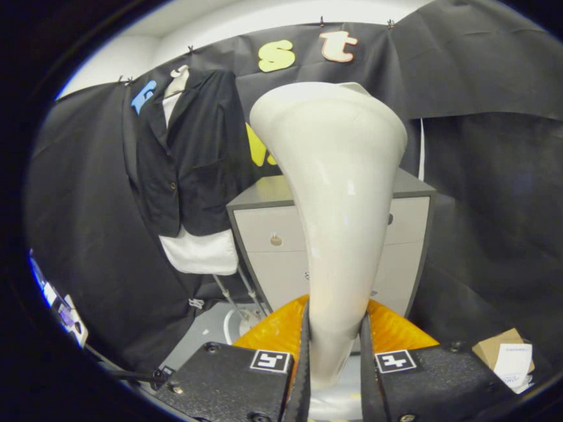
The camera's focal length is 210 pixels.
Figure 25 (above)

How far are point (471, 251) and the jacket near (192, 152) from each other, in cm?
110.1

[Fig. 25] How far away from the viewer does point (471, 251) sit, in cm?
56.4

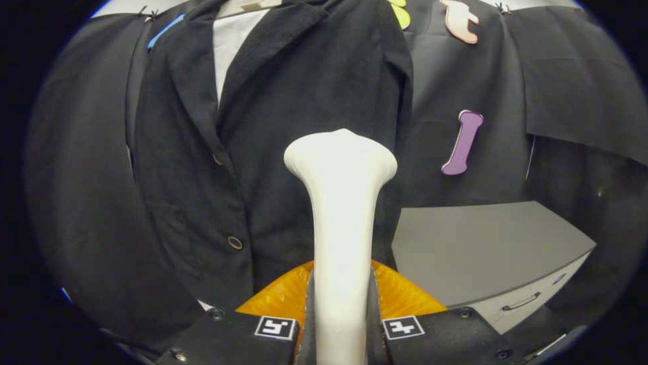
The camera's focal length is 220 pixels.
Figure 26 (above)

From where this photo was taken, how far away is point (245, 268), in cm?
26.1

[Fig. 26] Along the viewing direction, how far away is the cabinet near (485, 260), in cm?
25.7

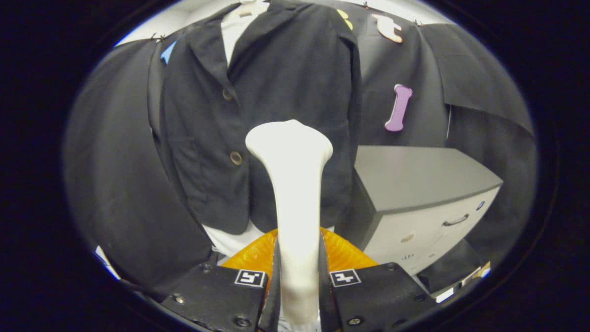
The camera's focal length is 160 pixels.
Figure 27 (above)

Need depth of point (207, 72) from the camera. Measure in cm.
20.6

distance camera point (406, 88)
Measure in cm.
60.6

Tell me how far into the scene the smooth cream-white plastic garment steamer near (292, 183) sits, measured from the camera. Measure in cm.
12.5

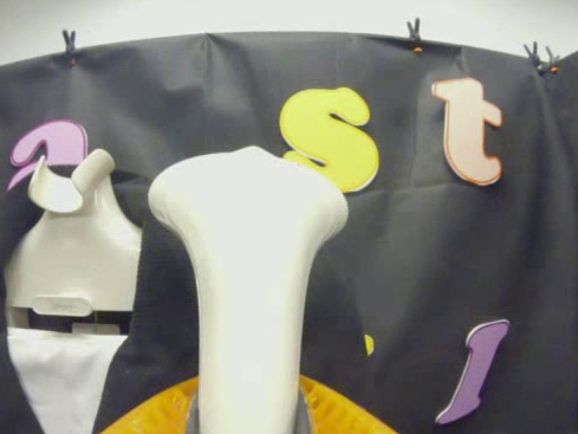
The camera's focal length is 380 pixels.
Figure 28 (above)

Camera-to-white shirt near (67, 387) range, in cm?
20.2

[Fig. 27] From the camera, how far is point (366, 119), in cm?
70.8

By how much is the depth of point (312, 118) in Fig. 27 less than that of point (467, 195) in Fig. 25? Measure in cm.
32.8

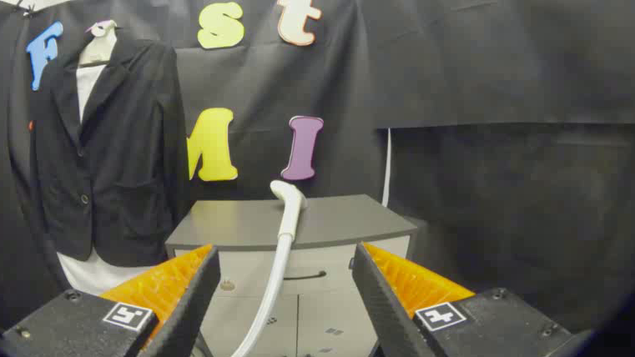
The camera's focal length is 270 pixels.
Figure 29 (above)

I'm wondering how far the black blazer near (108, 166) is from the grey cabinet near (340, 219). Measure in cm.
55.2

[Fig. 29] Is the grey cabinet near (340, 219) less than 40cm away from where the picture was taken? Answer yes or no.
no

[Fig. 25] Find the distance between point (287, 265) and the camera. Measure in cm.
59.0

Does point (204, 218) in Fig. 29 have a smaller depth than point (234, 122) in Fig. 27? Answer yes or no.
no

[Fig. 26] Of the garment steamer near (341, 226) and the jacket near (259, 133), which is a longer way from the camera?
jacket

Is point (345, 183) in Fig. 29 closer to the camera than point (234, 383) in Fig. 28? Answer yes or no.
no

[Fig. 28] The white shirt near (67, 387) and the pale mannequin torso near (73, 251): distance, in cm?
11.3

